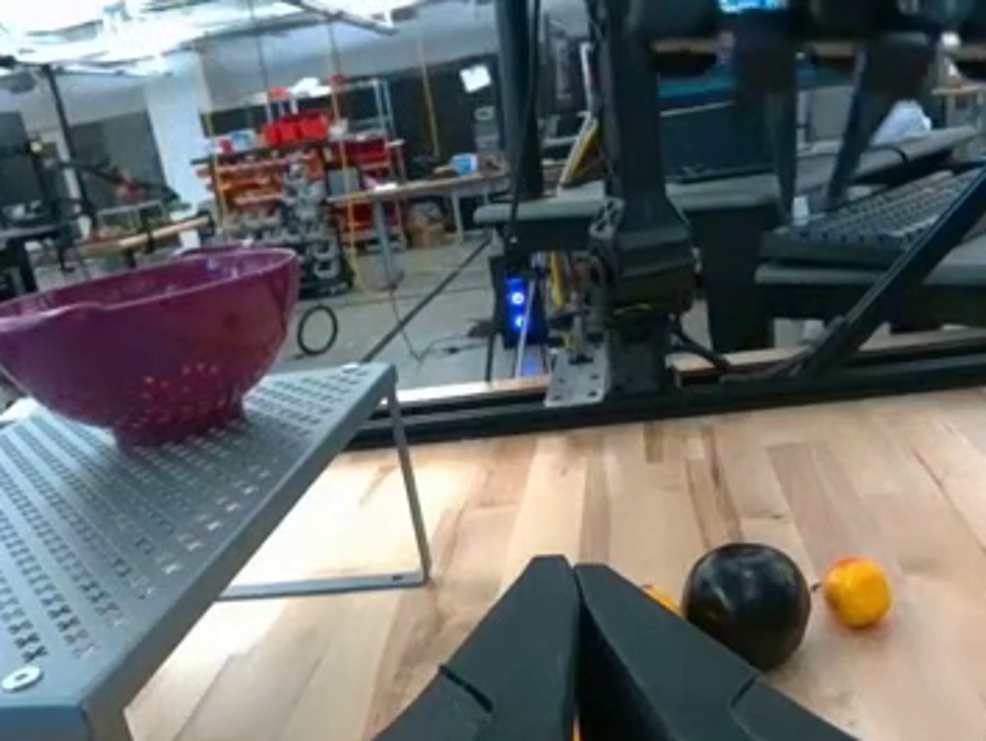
1. What would it take, sideways and vertically, for the arm to point at the dark ball?
Translate 4.0 inches to the right and 5.9 inches down.
2. To center the gripper on the purple bowl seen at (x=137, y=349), go left or right?
The answer is left.
3. how far away is the purple bowl from the camera in this shot
Roughly 15.2 inches from the viewpoint.
4. What distance along the pointing axis separates the jaws from the dark ball?
I'd say 10.1 inches.
